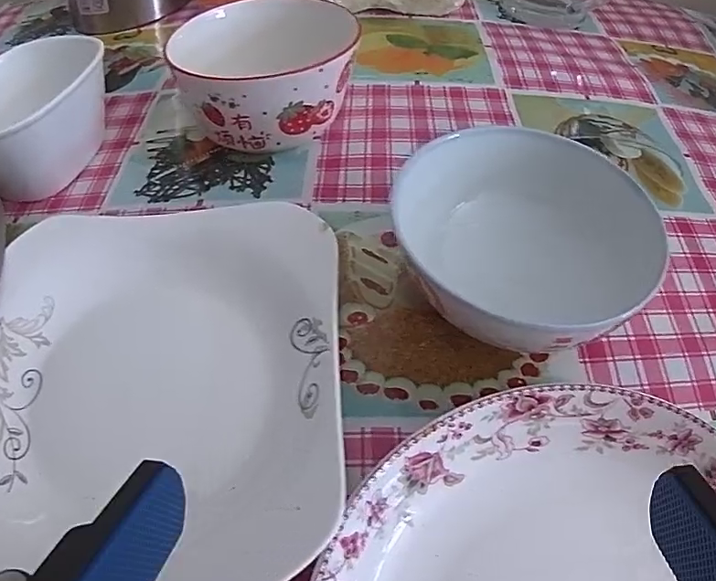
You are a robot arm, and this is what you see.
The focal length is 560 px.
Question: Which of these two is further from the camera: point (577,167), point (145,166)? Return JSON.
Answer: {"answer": "point (145,166)"}

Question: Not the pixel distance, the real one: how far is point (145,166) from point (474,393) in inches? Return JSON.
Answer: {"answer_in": 9.1}

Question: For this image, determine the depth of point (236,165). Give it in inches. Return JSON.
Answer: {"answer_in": 12.5}

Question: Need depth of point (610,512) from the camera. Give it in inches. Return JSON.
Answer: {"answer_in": 7.2}

